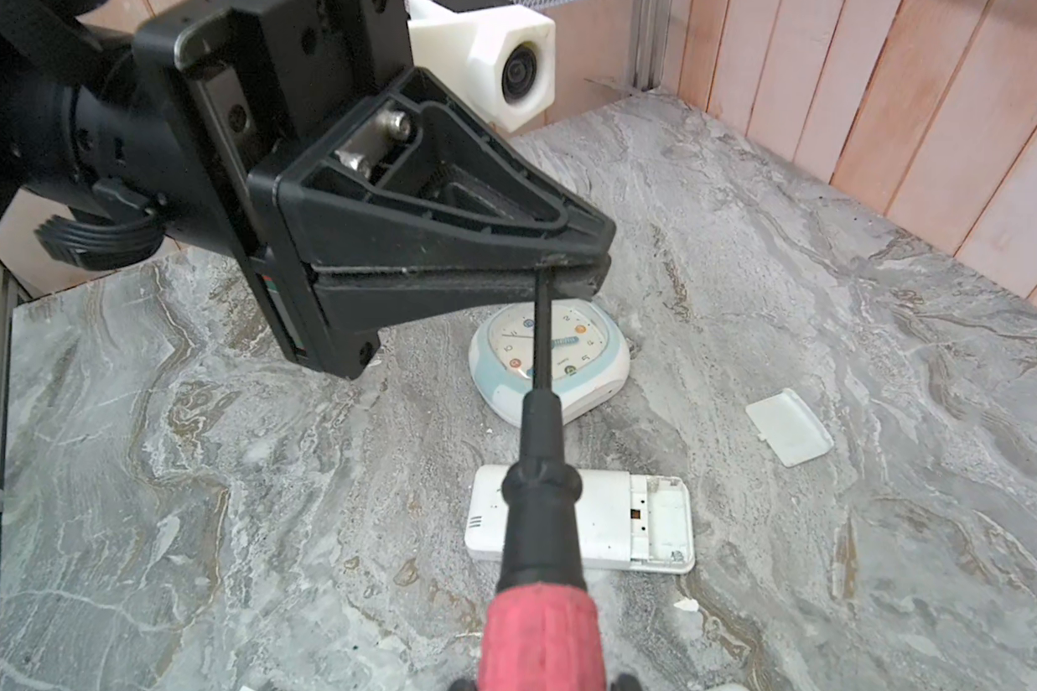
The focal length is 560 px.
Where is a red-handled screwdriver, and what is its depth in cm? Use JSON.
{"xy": [538, 680], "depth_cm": 8.0}
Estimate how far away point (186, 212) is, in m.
0.16
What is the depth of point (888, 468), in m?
0.35
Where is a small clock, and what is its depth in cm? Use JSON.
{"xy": [583, 382], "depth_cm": 36.0}
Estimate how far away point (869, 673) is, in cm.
28.0
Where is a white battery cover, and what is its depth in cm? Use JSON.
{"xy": [790, 427], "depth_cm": 37.1}
